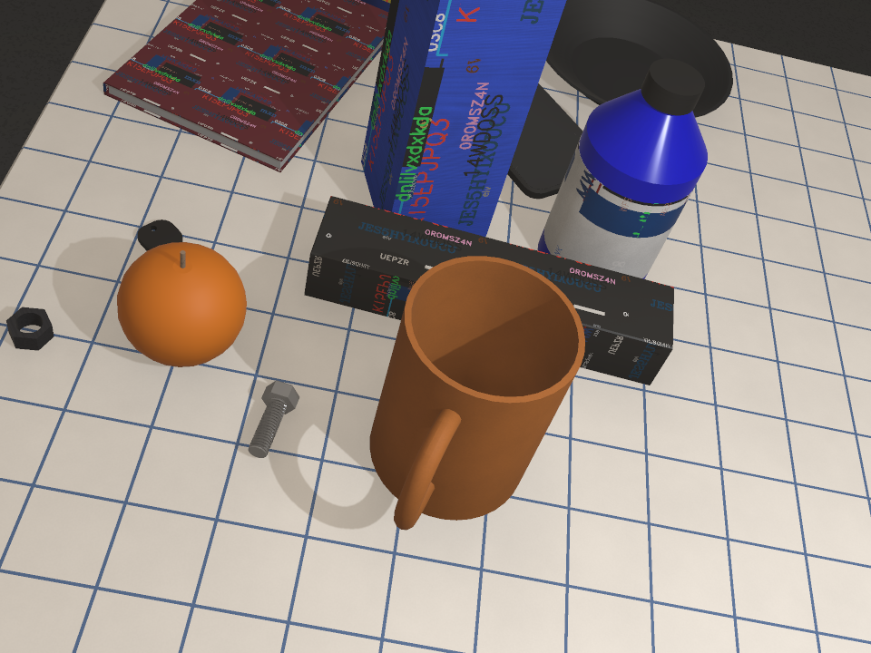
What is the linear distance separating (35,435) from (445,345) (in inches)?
8.02

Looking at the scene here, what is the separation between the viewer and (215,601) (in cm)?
44.8

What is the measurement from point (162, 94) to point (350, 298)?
0.633ft

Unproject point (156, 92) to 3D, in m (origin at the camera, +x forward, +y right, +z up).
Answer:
(0.631, -0.175, 0.147)

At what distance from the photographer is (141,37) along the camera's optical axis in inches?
26.64

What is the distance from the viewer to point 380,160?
0.595 m

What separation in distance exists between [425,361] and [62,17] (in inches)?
78.51

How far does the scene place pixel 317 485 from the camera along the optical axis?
0.494m

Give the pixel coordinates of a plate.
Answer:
(627,46)

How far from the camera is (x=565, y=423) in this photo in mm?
546

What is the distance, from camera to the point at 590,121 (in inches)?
21.67

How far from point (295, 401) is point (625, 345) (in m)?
0.183

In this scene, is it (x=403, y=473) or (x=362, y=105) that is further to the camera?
(x=362, y=105)

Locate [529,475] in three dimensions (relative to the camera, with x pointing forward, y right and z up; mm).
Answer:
(521, 49, -78)

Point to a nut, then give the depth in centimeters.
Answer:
[29, 319], 51.5 centimeters

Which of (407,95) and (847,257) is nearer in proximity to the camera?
(407,95)

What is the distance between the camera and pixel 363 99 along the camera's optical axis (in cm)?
68.2

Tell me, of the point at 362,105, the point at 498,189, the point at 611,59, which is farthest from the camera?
the point at 611,59

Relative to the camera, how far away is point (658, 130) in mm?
525
